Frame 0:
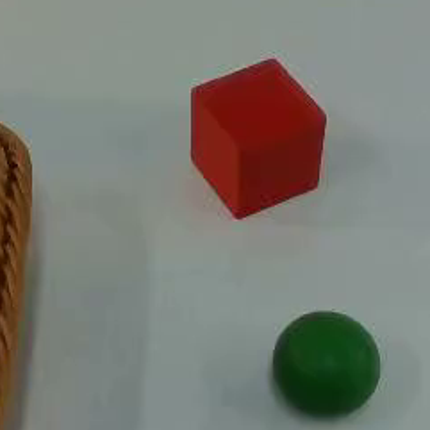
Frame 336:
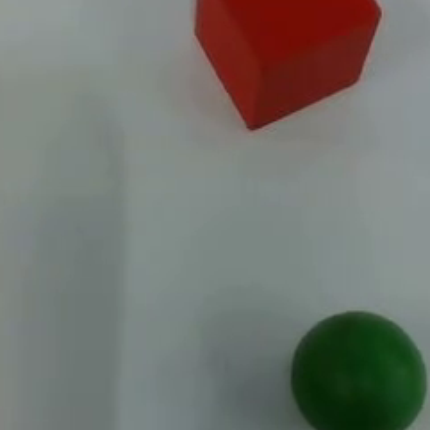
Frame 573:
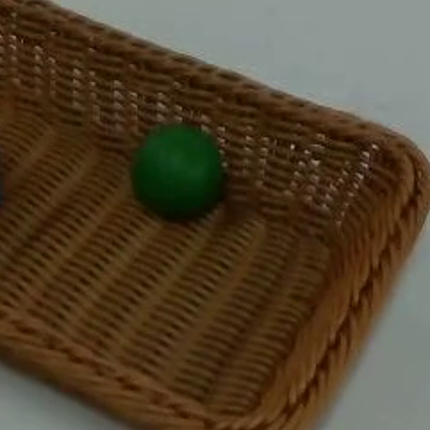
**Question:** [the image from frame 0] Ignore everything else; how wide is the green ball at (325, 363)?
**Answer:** Approximately 1.7in.

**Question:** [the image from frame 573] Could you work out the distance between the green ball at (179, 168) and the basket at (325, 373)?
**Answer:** About 5.7in apart.

